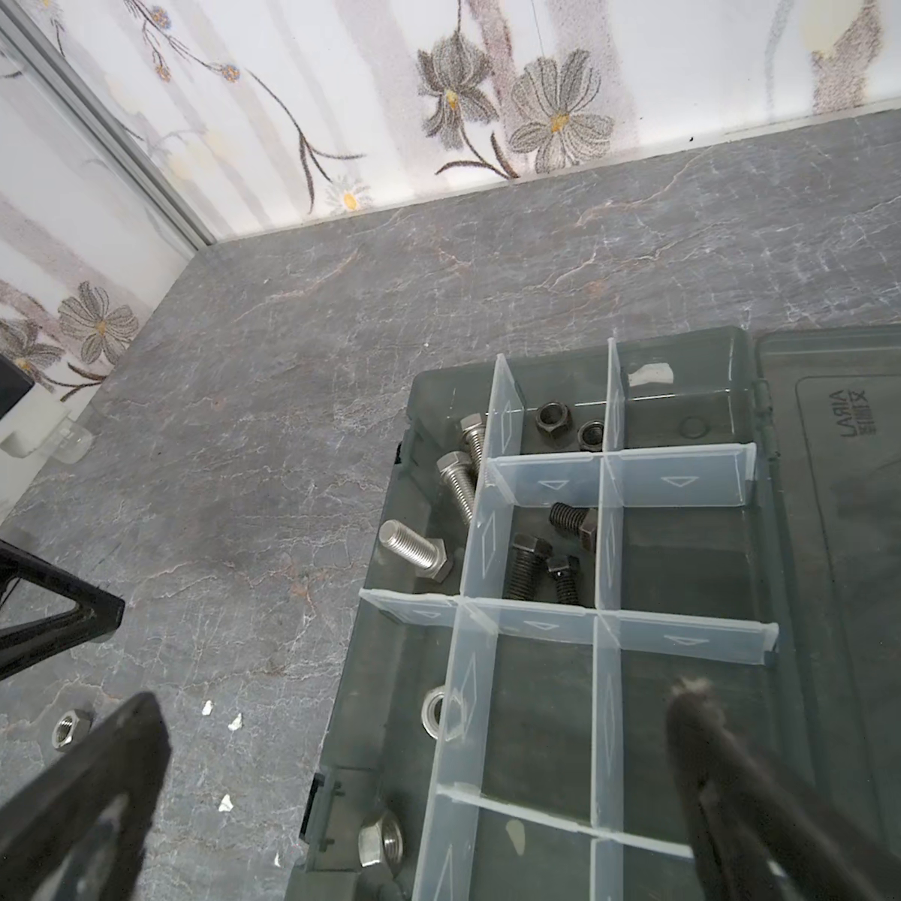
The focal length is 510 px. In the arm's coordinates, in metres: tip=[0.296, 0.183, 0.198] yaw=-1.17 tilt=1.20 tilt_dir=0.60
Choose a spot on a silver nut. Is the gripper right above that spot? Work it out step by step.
Silver nut: at (378, 839)
Spot straight below the gripper: (599, 818)
Gap right in the picture ≈ -0.095 m
Gap up in the picture ≈ -0.007 m
Picture right, in the arm's axes = (cos(yaw), sin(yaw)) = (cos(-1.17), sin(-1.17)) = (0.390, -0.921)
Picture up, in the arm's axes = (-sin(yaw), cos(yaw)) = (0.921, 0.390)
Move = gap right × picture right + gap up × picture up = -0.095 × (0.390, -0.921) + (-0.007) × (0.921, 0.390) = (-0.043, 0.085) m
New position = tip + move = (0.296, 0.183) + (-0.043, 0.085) = (0.253, 0.268) m
Distance to move = √((-0.043)² + 0.085²) = 0.095 m
Lined up (within 0.02 m)? 0.095 ≥ 0.02, so no
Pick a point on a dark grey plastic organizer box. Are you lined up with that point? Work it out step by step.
Dark grey plastic organizer box: at (809, 486)
Spot straight below the gripper: (599, 818)
Gap right in the picture ≈ 0.129 m
Gap up in the picture ≈ 0.121 m
Picture right, in the arm's axes = (cos(yaw), sin(yaw)) = (cos(-1.17), sin(-1.17)) = (0.390, -0.921)
Picture up, in the arm's axes = (-sin(yaw), cos(yaw)) = (0.921, 0.390)
Move = gap right × picture right + gap up × picture up = 0.129 × (0.390, -0.921) + 0.121 × (0.921, 0.390) = (0.162, -0.072) m
New position = tip + move = (0.296, 0.183) + (0.162, -0.072) = (0.458, 0.111) m
Distance to move = √(0.162² + (-0.072)²) = 0.177 m
Lined up (within 0.02 m)? 0.177 ≥ 0.02, so no
